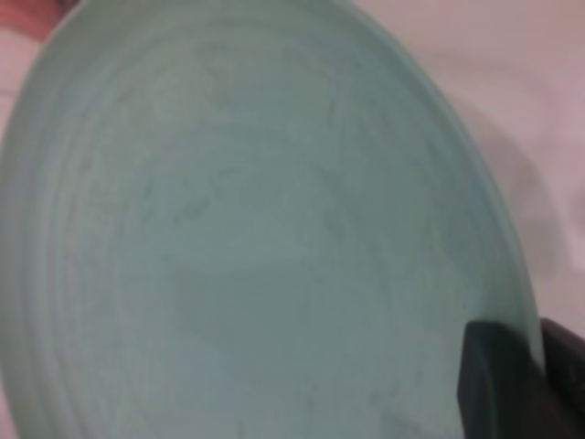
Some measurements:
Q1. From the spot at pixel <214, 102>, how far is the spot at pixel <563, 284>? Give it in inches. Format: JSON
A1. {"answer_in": 6.2}

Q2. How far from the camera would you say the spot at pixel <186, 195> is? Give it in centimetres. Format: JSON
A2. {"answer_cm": 18.1}

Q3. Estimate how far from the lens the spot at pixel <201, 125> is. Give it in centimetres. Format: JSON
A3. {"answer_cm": 17.5}

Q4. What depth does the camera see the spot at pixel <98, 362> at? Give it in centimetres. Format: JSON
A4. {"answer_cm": 20.7}

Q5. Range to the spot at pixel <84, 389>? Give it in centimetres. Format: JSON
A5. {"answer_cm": 21.0}

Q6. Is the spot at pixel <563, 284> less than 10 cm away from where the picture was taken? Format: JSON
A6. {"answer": false}

